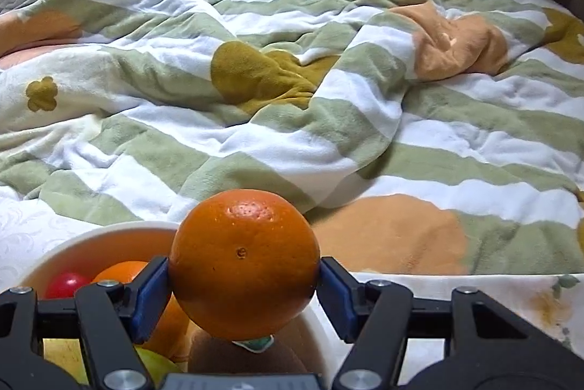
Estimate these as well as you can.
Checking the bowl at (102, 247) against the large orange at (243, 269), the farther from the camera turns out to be the bowl.
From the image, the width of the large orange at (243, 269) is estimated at 4.9 cm.
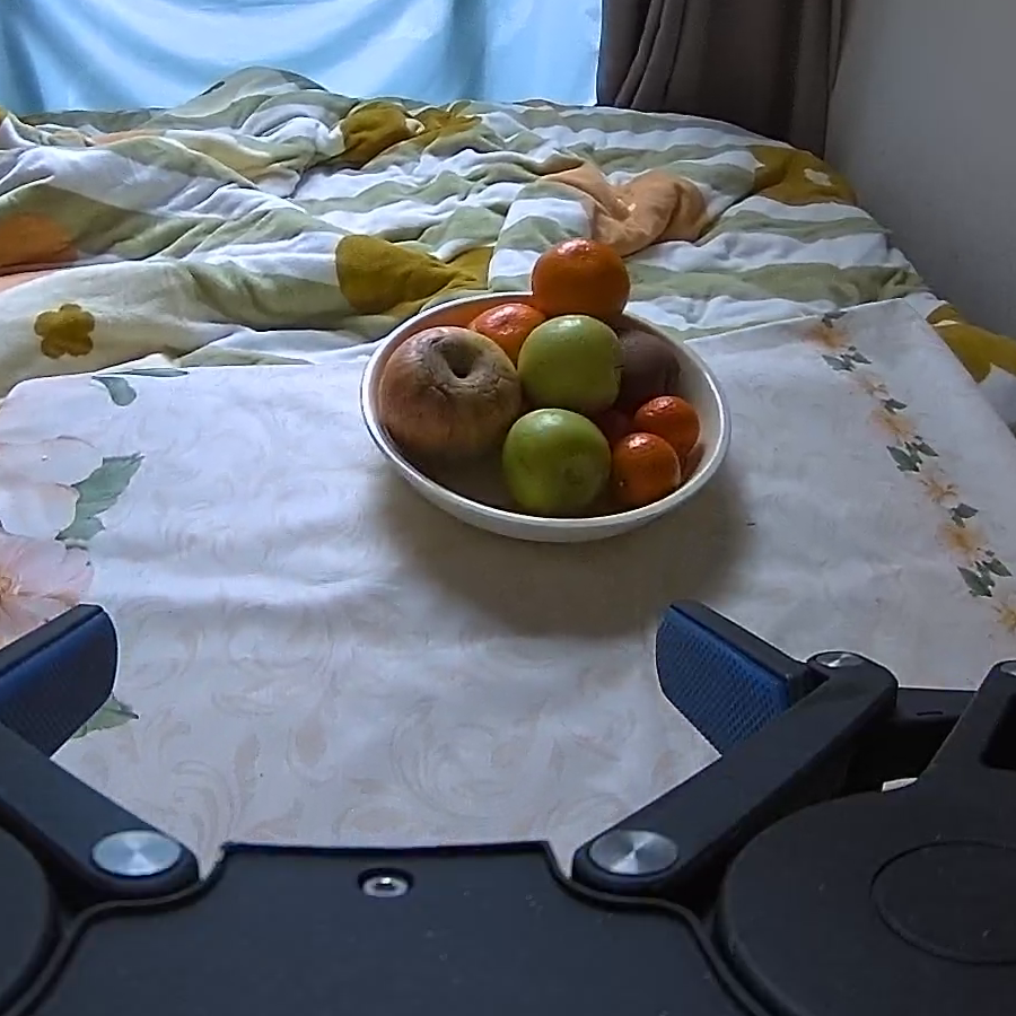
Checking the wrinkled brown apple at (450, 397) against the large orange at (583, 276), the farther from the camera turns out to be the large orange.
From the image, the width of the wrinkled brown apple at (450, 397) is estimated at 6.9 cm.
